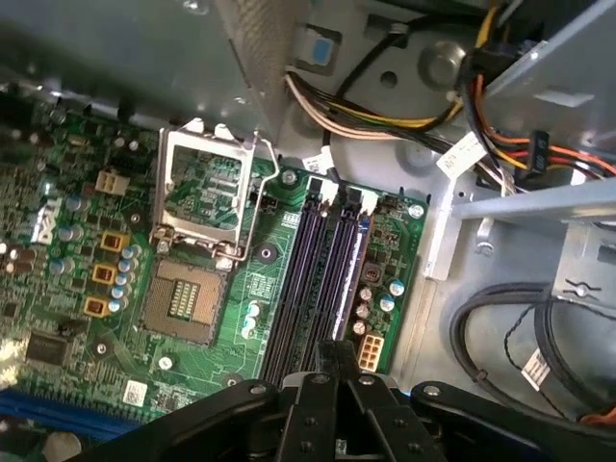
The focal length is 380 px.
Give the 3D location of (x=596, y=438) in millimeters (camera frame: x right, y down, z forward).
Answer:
(142, 100, 186)

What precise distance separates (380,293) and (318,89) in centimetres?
11.3

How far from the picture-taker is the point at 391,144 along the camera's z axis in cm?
22.0

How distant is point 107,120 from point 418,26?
184 millimetres

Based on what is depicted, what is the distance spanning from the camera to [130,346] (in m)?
0.211

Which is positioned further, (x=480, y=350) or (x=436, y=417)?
(x=480, y=350)

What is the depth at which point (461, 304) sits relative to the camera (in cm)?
22.5

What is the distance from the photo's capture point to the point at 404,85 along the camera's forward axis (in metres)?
0.219

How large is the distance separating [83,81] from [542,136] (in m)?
0.225

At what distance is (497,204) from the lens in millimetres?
160

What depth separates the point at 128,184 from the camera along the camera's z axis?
0.210 meters

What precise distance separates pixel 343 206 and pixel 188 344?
4.51 inches

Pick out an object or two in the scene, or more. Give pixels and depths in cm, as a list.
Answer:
- silver square CPU socket [203,206]: 21.0 cm

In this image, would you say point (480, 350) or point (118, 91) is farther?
point (480, 350)

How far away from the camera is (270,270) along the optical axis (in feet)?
0.692

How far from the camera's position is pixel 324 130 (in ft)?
0.691

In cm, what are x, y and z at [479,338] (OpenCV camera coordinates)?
(10.2, 6.2, 22.6)
